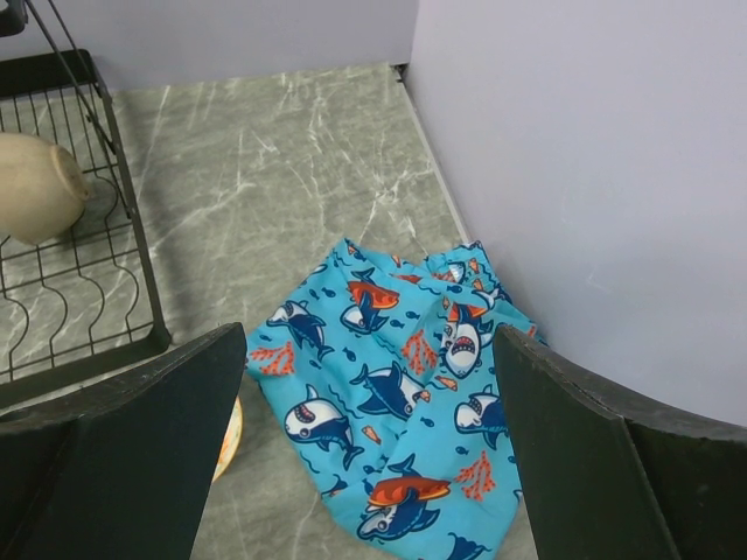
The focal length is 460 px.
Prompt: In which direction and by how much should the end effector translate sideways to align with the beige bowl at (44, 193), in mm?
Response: 326 mm to the left

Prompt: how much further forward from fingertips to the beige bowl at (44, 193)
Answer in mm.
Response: 263 mm

